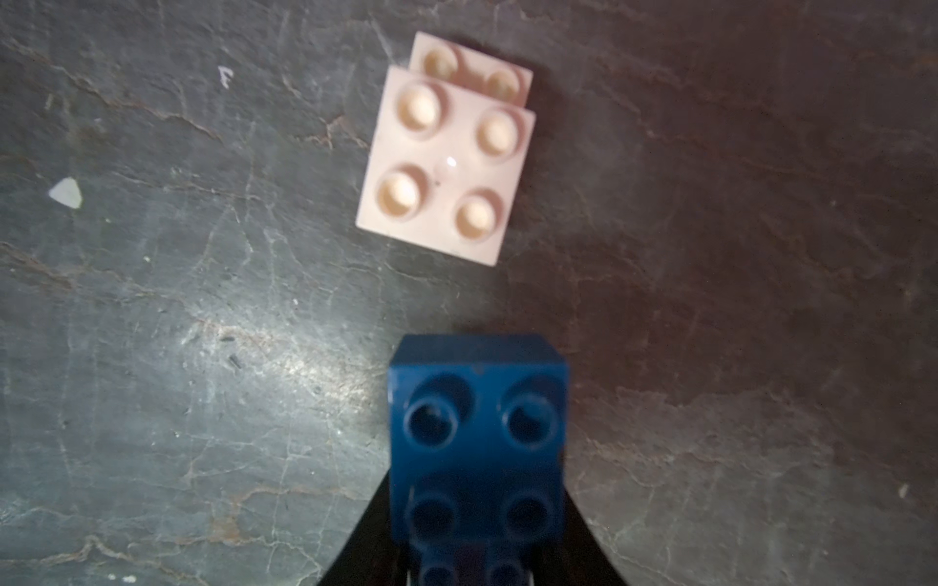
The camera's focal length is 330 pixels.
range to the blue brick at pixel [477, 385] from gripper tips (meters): 0.051
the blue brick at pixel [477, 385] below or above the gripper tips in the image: above
